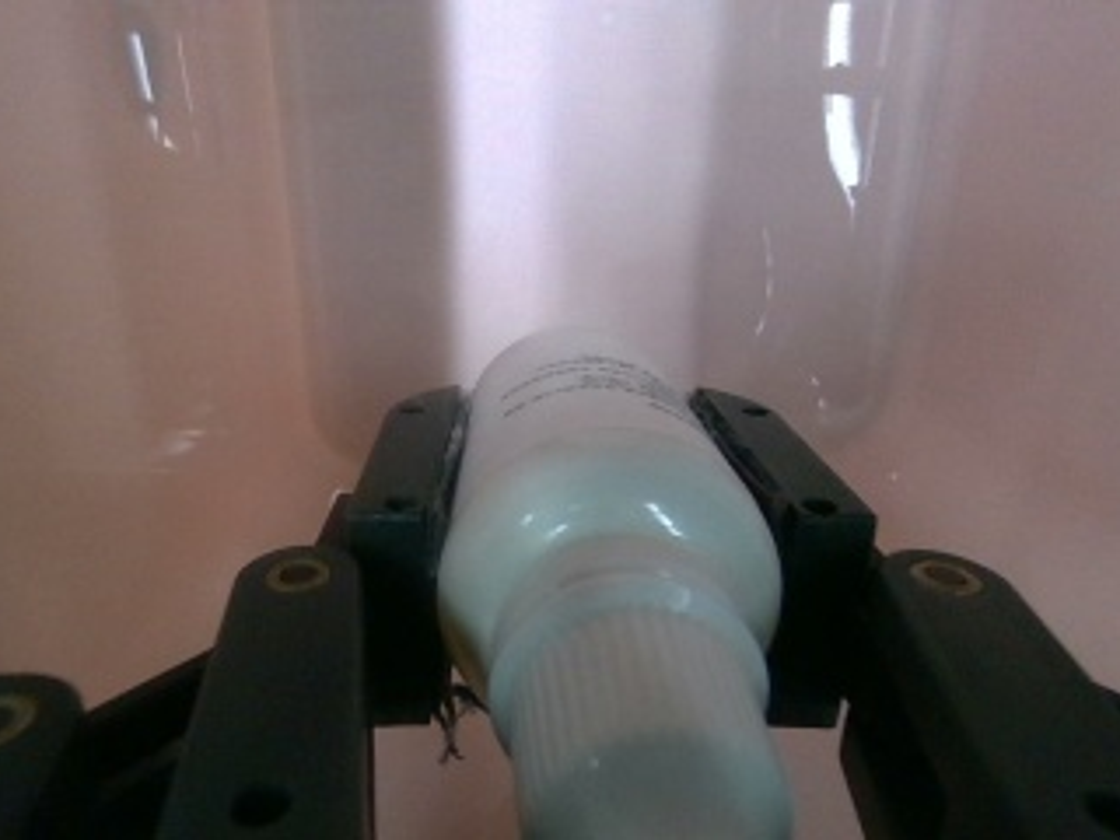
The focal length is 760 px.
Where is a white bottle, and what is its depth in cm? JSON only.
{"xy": [610, 565], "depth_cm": 6.5}
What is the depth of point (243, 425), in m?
0.19
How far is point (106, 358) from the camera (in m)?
0.18
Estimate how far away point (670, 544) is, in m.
0.07
